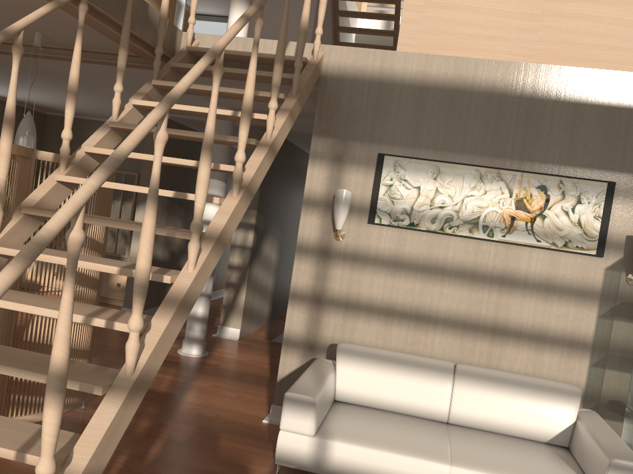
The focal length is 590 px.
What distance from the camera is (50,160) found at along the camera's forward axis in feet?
10.7

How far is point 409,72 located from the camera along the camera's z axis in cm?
403

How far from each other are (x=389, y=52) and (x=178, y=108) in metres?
1.52

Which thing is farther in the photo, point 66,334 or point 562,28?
point 562,28

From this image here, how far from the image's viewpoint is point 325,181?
4141 mm

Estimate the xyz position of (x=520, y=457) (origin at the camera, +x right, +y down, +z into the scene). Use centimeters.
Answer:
(107, 116, 310)

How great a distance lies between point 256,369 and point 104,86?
9.74 feet

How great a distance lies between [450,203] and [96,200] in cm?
227

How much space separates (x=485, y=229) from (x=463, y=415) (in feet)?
3.99

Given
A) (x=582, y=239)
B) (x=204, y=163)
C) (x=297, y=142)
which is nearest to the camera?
(x=204, y=163)

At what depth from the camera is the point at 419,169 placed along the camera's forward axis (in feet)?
13.1

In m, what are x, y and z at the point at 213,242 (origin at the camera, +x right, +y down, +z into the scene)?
(-0.45, 0.02, 2.57)

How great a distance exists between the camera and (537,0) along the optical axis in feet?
13.3

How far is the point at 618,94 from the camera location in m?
3.78

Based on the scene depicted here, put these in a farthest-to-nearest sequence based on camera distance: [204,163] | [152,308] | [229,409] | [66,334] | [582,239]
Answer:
[152,308] → [229,409] → [582,239] → [204,163] → [66,334]

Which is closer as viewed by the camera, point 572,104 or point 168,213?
point 572,104

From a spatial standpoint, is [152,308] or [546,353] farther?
[152,308]

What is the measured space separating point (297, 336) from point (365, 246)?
31.4 inches

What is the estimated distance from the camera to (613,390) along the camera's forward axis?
3.80m

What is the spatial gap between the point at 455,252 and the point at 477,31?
1557 millimetres

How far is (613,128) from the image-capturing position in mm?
3786

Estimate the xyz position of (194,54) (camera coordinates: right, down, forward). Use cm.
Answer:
(-87, -130, 419)

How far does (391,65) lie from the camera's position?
4048 mm
